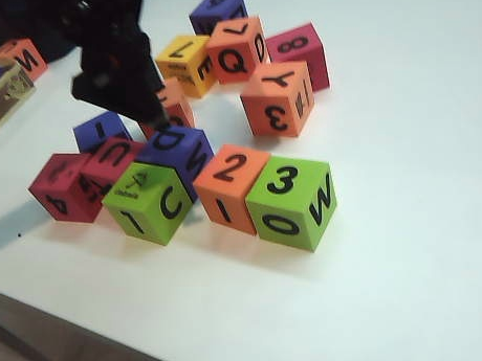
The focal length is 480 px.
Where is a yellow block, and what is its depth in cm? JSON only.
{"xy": [184, 61], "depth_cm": 52.9}
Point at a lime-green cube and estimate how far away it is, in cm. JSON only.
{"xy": [291, 201], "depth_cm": 34.7}
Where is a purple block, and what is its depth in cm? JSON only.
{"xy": [217, 7], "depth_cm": 58.2}
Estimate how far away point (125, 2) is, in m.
0.323
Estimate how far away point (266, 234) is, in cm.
38.7
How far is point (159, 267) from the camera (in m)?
0.416
